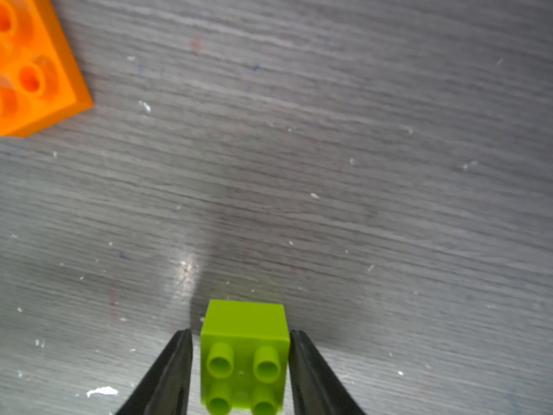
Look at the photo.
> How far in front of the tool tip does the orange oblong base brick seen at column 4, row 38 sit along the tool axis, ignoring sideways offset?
about 19 mm
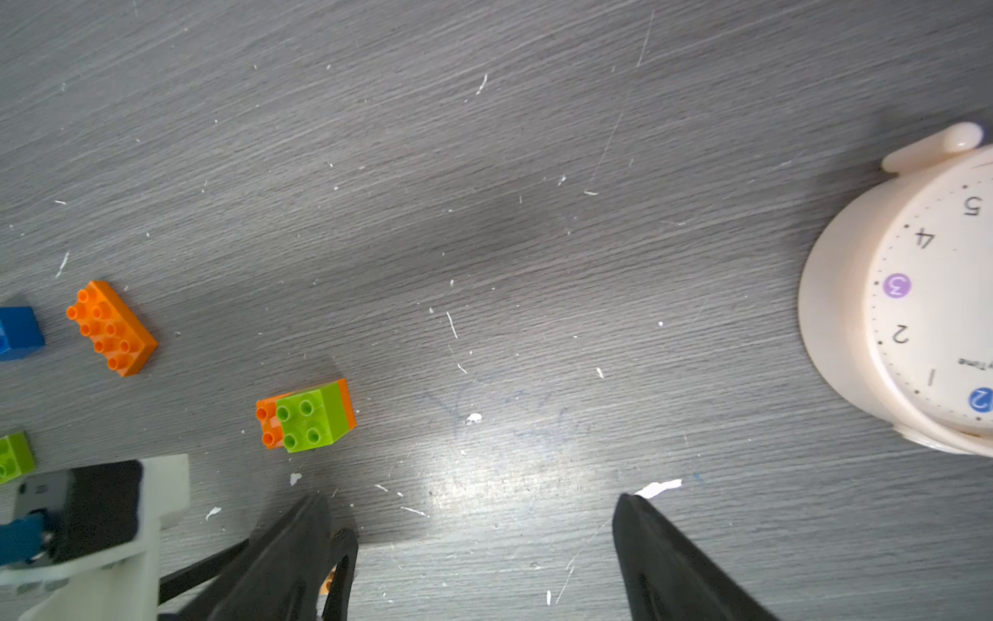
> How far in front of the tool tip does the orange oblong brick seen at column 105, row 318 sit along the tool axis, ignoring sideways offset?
about 160 mm
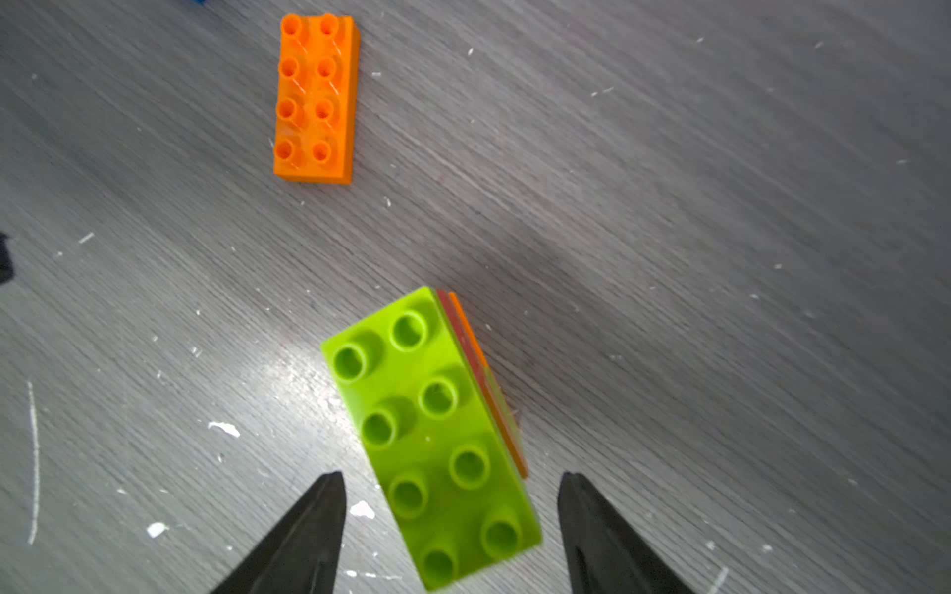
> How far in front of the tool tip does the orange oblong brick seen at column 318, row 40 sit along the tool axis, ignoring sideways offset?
about 105 mm
